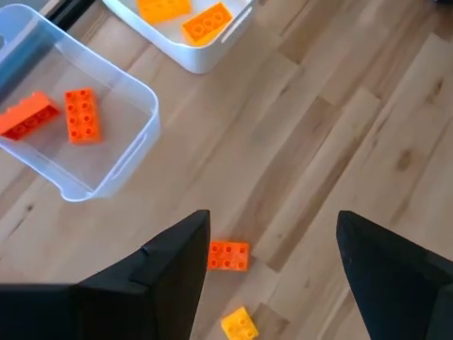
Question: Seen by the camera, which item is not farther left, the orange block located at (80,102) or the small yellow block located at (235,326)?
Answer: the small yellow block

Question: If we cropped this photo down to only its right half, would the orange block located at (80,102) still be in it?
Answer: no

